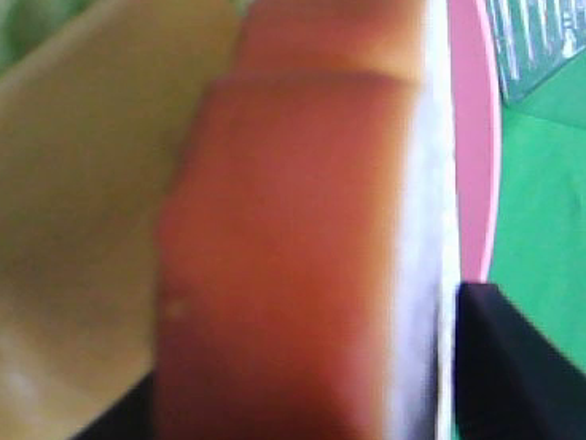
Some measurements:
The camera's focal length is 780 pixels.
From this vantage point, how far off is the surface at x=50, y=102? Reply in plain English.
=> The surface at x=50, y=102 lies at roughly 124 millimeters from the camera.
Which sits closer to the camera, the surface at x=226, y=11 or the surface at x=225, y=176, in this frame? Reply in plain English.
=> Between the surface at x=226, y=11 and the surface at x=225, y=176, the one that comes first in depth is the surface at x=225, y=176.
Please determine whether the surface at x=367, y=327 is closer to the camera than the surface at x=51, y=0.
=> yes
